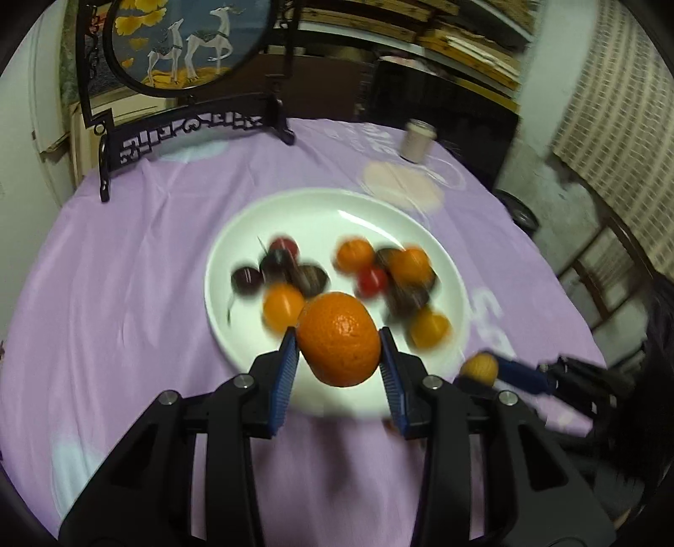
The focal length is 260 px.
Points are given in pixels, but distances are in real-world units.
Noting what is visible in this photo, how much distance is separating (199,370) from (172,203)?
243mm

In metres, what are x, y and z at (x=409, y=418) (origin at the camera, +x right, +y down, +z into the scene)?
(0.022, 0.044, 0.065)

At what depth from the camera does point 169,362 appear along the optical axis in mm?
173

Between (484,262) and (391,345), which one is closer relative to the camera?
(391,345)

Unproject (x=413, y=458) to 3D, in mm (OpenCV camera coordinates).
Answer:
(64, 159, 164)

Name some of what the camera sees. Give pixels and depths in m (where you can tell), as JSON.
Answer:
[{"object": "purple cloth", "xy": [126, 274], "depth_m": 0.215}, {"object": "chair", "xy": [607, 269]}, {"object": "white plate", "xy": [319, 210], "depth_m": 0.311}]

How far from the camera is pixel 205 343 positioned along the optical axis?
19.1 cm

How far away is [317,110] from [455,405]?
1227 millimetres

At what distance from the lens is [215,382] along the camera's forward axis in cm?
17.5

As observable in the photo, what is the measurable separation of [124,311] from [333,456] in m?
0.23

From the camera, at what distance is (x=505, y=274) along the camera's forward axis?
331 millimetres

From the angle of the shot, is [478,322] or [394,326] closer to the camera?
[394,326]

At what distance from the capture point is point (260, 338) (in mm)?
204

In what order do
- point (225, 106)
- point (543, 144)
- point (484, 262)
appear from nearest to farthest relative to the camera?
point (484, 262) < point (225, 106) < point (543, 144)

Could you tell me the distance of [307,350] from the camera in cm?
10.3

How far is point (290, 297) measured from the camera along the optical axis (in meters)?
0.20

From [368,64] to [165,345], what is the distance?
4.106 ft

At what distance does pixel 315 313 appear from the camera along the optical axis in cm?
10.6
